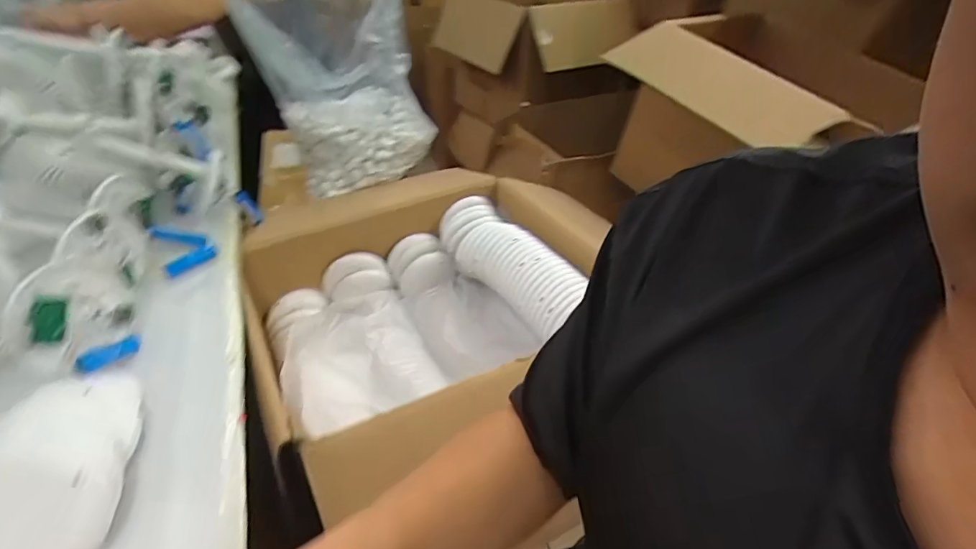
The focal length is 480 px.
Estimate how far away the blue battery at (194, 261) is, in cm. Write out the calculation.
Edge pixels: (165, 273), (216, 247)
True size ≈ 7.5 cm
Size in the image = √((216 - 165)² + (273 - 247)²) = 57 px
Depth = focal length × true size / size in the image = 480 × 7.5 / 57 = 63.2 cm
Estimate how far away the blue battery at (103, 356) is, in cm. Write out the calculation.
Edge pixels: (73, 367), (140, 343)
True size ≈ 7.2 cm
Size in the image = √((140 - 73)² + (367 - 343)²) = 71 px
Depth = focal length × true size / size in the image = 480 × 7.2 / 71 = 48.7 cm
